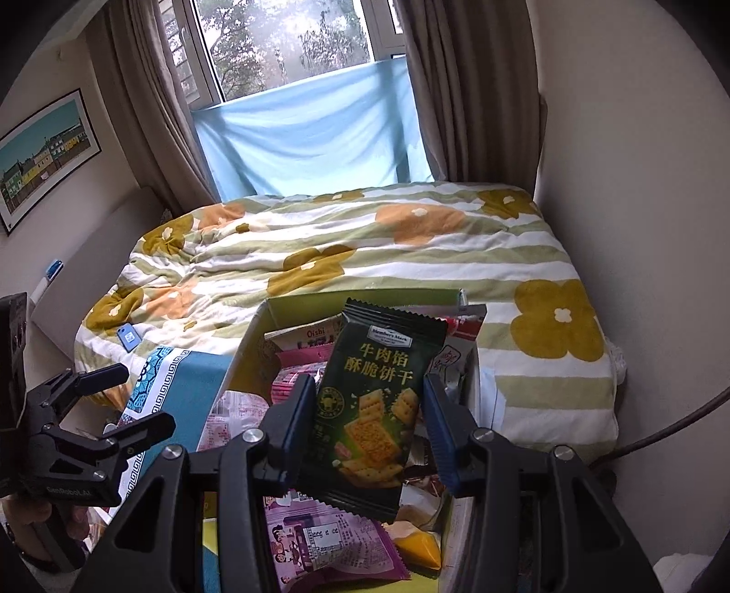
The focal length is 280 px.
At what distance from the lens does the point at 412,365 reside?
0.390 feet

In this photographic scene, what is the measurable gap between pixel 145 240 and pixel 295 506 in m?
1.448

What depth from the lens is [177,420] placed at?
1.269 ft

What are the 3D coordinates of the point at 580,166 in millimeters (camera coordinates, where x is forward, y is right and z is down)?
(631, 717, -482)

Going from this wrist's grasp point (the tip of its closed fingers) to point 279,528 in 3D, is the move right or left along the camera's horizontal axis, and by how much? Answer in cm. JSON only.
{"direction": "left", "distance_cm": 6.1}

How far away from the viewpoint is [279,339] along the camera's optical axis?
30.5 centimetres

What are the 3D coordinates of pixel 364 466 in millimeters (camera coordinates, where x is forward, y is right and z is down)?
(97, 0, 60)

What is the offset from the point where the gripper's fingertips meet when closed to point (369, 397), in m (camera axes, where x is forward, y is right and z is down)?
(-0.018, 0.001, -0.001)

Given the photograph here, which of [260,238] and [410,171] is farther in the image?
[410,171]

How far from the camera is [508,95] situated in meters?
0.787

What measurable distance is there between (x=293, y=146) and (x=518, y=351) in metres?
1.372

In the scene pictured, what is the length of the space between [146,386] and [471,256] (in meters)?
0.894

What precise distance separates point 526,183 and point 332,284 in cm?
102.0

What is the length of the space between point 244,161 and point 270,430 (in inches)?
65.43

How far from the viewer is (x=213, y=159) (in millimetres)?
1298

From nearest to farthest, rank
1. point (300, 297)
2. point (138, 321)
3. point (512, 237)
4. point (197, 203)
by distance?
point (300, 297) → point (512, 237) → point (138, 321) → point (197, 203)

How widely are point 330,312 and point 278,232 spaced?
0.793 metres

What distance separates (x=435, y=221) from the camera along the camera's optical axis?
0.847 m

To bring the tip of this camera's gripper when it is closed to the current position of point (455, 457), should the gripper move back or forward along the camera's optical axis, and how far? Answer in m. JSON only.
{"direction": "back", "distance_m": 0.059}

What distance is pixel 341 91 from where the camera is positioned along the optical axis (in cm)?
102.3

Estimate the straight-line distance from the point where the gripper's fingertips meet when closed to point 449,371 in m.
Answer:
0.121

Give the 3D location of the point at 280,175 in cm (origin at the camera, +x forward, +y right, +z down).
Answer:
(136.7, -46.6, -74.7)

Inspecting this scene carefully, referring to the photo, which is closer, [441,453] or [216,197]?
[441,453]

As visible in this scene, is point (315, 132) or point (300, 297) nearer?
point (300, 297)

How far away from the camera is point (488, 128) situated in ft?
3.135

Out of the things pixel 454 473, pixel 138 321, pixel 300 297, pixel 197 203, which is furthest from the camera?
pixel 197 203

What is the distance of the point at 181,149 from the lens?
1.061m
